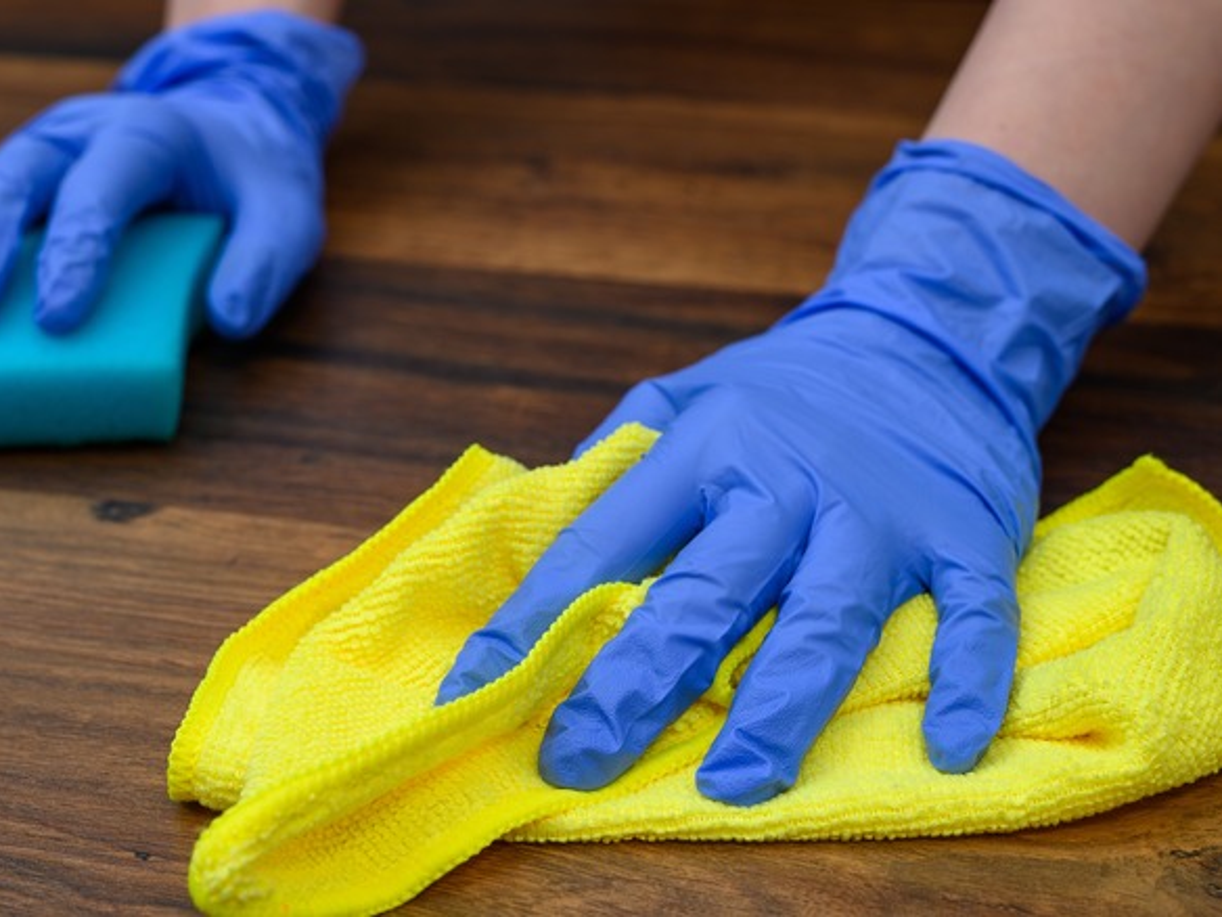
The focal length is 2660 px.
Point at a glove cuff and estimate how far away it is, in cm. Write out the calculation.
Position in the image: (982, 271)
Edge pixels: (861, 208), (1103, 325)
Apparent size = sqrt((1103 - 861)^2 + (325 - 208)^2) = 269 px
Actual size: about 7.6 cm
Distance = focal length * actual size / apparent size = 2660 * 7.6 / 269 = 75.2 cm
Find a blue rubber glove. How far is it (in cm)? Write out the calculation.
Position in the image: (833, 486)
Edge pixels: (576, 788), (1072, 210)
Apparent size = sqrt((1072 - 576)^2 + (788 - 210)^2) = 762 px
Actual size: about 19.7 cm
Distance = focal length * actual size / apparent size = 2660 * 19.7 / 762 = 68.8 cm
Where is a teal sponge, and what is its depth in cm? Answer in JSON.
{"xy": [80, 361], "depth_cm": 76.4}
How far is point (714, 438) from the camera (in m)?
0.691
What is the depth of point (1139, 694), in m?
0.637
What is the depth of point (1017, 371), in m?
0.742
